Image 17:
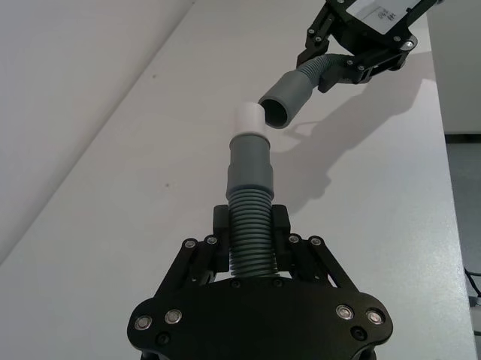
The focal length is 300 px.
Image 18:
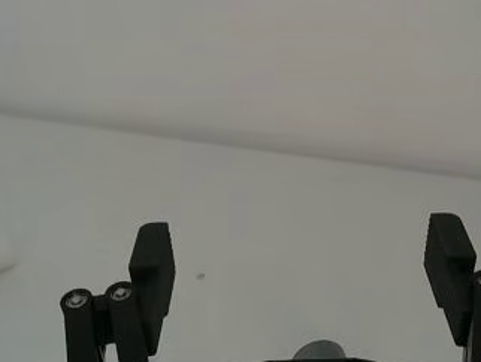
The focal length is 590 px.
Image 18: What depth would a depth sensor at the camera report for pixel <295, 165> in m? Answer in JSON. {"result_m": 0.445}
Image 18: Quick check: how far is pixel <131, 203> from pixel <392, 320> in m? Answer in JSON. {"result_m": 0.191}
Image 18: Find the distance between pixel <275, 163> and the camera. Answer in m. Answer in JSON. {"result_m": 0.445}
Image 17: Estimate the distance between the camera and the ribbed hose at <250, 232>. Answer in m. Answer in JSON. {"result_m": 0.150}
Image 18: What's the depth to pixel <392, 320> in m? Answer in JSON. {"result_m": 0.318}
